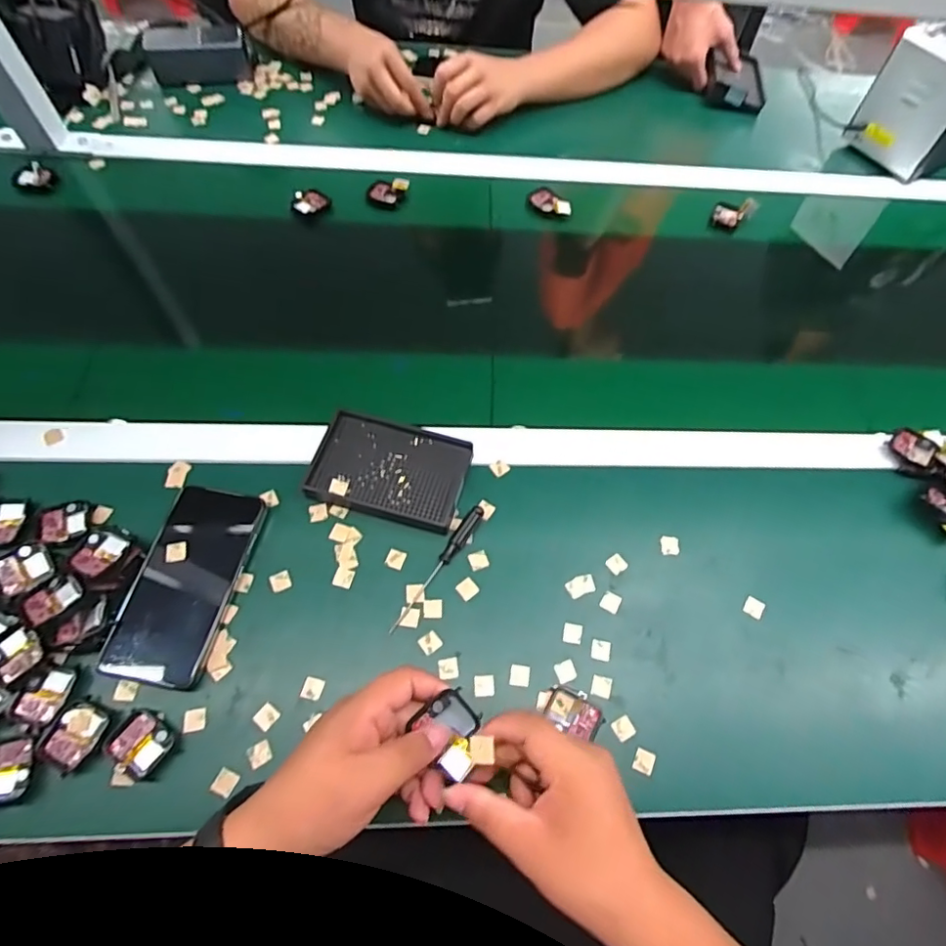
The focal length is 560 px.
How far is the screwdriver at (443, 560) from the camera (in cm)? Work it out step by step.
Edge pixels: (479, 504), (390, 633)
Real span parallel to the image plane ≈ 13.8 cm
Apparent span = √((479 − 390)² + (633 − 504)²) = 157 px
Depth = focal length × real span ÷ apparent span = 560 × 13.8 ÷ 157 = 49.2 cm
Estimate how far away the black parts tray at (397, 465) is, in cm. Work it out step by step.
Edge pixels: (316, 451), (462, 490)
Real span parallel to the image plane ≈ 14.3 cm
Apparent span = √((462 − 316)² + (490 − 451)²) = 151 px
Depth = focal length × real span ÷ apparent span = 560 × 14.3 ÷ 151 = 53.0 cm
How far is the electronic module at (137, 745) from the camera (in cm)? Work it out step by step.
Edge pixels: (163, 715), (117, 769)
Real span parallel to the image plane ≈ 5.3 cm
Apparent span = √((163 − 117)² + (769 − 715)²) = 71 px
Depth = focal length × real span ÷ apparent span = 560 × 5.3 ÷ 71 = 41.8 cm
